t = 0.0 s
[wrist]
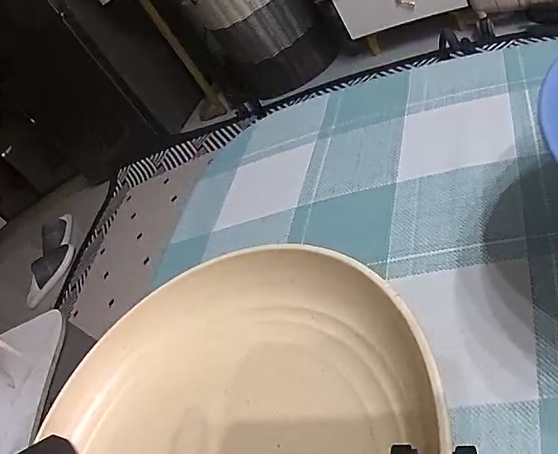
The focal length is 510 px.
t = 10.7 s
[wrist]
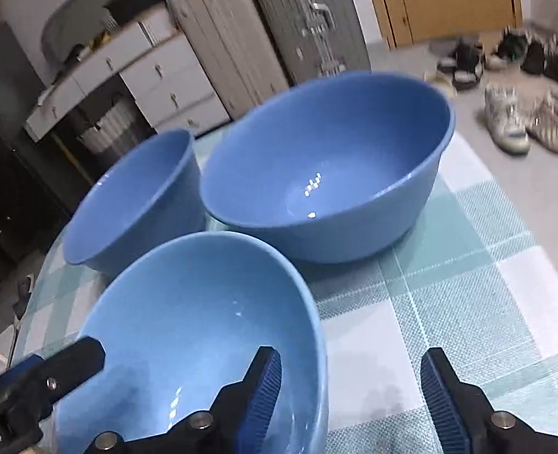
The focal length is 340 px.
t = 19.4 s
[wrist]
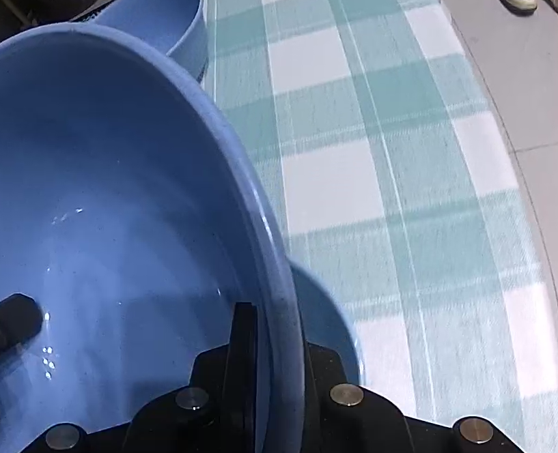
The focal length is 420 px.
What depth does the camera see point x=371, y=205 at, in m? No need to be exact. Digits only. 0.3
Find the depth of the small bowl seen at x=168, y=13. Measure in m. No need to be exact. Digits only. 0.4
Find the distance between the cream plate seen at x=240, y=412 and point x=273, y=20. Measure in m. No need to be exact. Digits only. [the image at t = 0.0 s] 1.4
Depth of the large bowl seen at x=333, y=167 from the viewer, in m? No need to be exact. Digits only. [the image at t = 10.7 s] 0.3
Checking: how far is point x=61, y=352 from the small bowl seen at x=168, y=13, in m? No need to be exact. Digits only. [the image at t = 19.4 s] 0.4
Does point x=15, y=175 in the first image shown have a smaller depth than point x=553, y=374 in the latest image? No
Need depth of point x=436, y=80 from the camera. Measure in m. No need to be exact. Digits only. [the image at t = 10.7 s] 1.2
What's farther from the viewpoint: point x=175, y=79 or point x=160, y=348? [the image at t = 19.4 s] point x=160, y=348
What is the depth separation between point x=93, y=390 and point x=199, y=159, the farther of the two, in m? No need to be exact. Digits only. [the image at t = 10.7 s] 0.3
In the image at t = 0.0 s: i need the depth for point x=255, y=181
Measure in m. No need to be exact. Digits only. 0.4
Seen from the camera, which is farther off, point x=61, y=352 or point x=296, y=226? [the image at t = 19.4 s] point x=296, y=226
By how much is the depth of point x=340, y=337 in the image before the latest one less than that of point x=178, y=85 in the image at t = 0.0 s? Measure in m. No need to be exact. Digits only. 1.6
